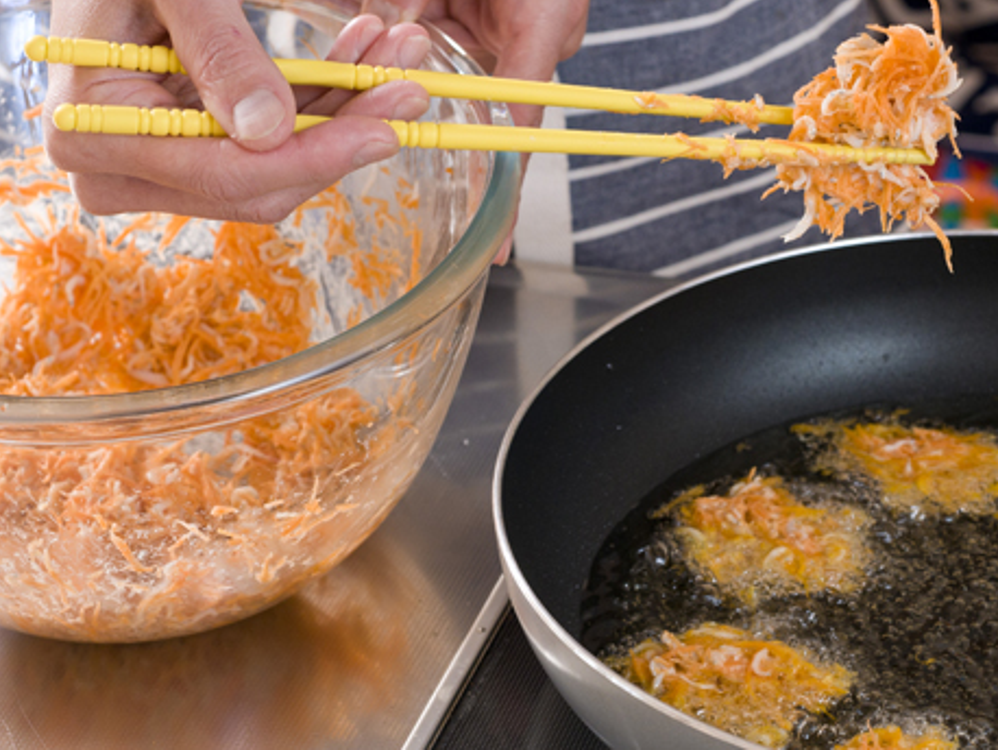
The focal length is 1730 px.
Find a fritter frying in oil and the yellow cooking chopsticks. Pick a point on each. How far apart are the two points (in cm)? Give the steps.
Fritter frying in oil: pixel (925, 465), depth ~ 60.3 cm
Yellow cooking chopsticks: pixel (449, 90), depth ~ 52.9 cm
Offset in the image plane ~ 20.1 cm
Depth offset = 60.3 - 52.9 = 7.4 cm
Distance = sqrt(offset in the image plane**2 + depth offset**2) = sqrt(20.1**2 + 7.4**2) = 21.4 cm
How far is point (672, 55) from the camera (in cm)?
80.1
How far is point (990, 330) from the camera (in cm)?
66.9
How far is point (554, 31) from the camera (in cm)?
66.2
